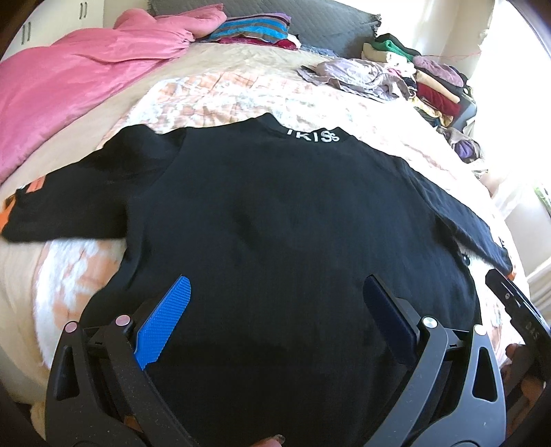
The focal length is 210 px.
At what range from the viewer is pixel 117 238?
0.161m

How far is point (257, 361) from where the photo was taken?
11.5 cm

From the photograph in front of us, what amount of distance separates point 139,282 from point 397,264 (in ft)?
0.751

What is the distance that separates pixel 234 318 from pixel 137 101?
1.633 feet

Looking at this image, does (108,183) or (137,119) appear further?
(137,119)

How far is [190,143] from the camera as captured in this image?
9.34 inches

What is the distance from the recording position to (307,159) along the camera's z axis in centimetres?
26.1

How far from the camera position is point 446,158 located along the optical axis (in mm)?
450

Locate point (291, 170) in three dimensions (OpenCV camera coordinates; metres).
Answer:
(0.019, -0.057, 0.242)

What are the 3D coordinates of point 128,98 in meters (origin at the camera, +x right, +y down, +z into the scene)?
(-0.368, -0.304, 0.372)

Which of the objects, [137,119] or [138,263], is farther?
[137,119]

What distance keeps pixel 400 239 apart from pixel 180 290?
226 millimetres

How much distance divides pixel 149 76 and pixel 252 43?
1.041 metres

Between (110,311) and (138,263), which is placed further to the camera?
(138,263)

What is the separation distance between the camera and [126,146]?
195 millimetres

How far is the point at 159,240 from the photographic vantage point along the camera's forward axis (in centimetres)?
15.0

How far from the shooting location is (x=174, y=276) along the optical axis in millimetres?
135
